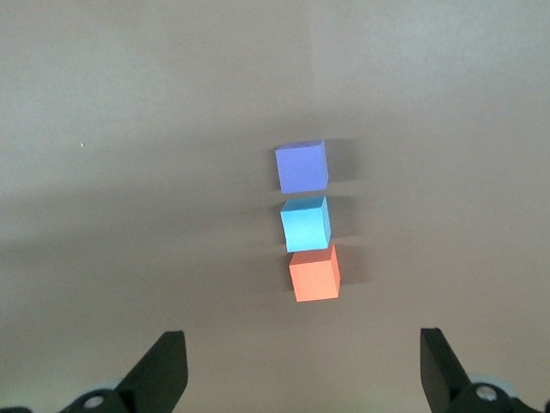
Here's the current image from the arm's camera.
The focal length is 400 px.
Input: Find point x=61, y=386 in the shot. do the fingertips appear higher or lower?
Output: Higher.
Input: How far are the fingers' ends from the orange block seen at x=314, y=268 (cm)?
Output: 41.7 centimeters.
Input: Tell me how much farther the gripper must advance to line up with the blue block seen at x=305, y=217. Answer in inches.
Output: 15.3 inches.
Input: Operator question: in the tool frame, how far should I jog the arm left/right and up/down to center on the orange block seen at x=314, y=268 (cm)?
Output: Left by 0.8 centimeters, down by 10.1 centimeters.
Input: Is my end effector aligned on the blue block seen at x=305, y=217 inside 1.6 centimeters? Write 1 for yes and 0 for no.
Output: 0
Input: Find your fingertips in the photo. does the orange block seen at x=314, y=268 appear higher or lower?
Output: Higher.
